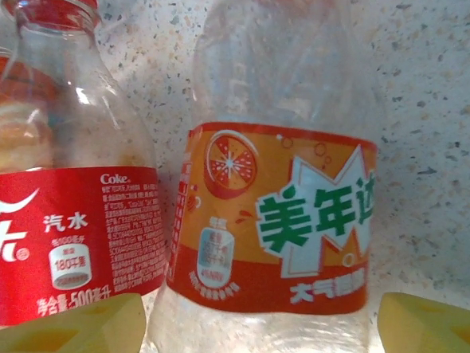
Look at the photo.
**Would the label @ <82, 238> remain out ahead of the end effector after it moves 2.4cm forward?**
Nope.

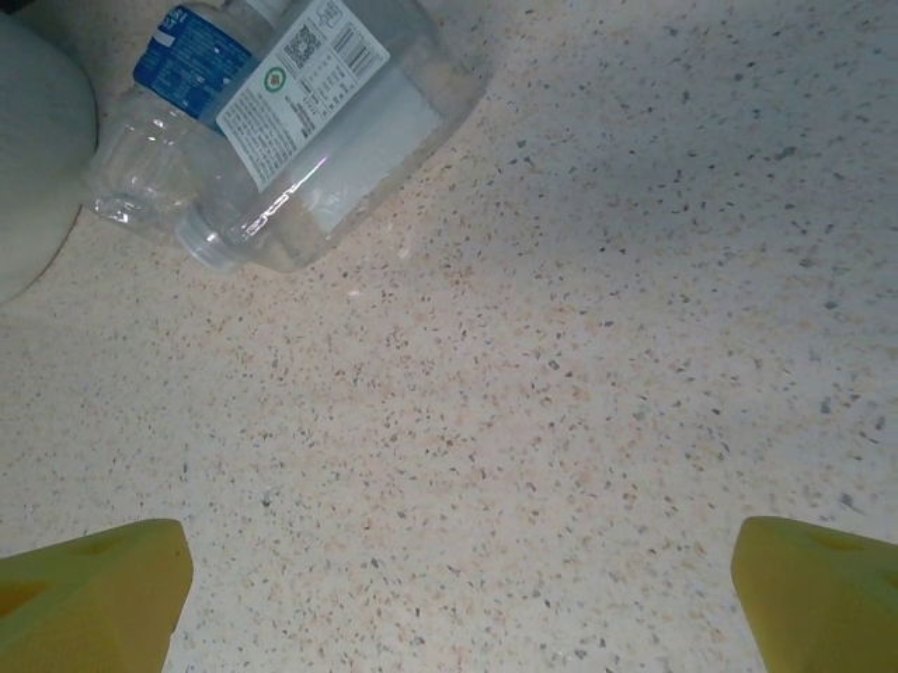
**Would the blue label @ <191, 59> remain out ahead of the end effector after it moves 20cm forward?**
Yep.

